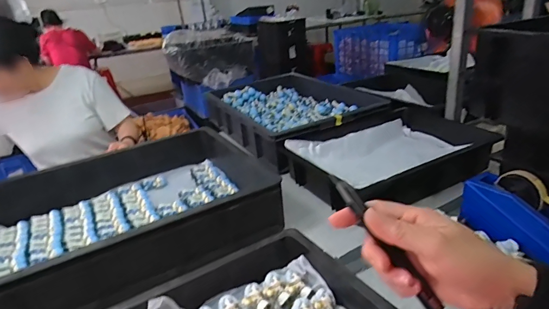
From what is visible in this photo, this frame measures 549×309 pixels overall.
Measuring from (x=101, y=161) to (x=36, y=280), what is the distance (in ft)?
1.14

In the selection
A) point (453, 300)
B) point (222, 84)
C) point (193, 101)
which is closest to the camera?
point (453, 300)

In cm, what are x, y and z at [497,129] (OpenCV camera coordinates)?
(46.4, -5.1, 77.7)

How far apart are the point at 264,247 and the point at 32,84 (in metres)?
0.97

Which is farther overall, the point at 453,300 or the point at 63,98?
the point at 63,98

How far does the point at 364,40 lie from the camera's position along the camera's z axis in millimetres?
2254

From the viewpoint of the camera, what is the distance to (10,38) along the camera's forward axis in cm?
111.4

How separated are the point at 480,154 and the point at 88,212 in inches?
34.36

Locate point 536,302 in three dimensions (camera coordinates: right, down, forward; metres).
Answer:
(0.187, 0.105, 0.267)

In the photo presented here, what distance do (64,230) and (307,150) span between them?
571 millimetres

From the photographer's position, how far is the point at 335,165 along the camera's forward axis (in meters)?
0.93

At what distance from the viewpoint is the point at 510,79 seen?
24.22 inches

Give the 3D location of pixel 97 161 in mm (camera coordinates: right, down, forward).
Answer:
(-414, 16, 873)

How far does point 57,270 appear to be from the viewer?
60.1cm

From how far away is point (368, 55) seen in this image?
2258 mm

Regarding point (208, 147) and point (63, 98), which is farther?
point (63, 98)

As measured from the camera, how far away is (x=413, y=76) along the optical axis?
1.20 m

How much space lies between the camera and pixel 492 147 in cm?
78.6

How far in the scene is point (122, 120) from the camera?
1.33m

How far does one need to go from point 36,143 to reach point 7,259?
0.66 meters

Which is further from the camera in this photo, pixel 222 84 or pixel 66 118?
pixel 222 84

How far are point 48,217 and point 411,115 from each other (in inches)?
35.99

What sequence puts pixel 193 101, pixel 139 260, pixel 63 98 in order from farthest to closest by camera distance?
1. pixel 193 101
2. pixel 63 98
3. pixel 139 260
